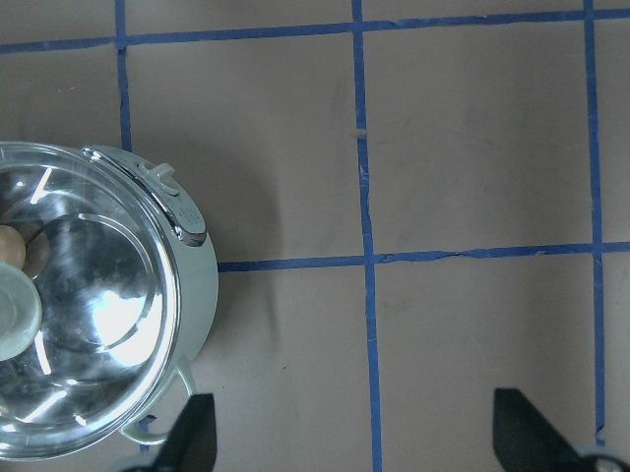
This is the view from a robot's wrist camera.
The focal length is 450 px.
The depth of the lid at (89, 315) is 43.2 cm.
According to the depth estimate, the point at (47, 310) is 43.4 cm from the camera.
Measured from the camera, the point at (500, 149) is 46.2 cm away.
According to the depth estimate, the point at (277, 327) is 47.2 cm from the camera.
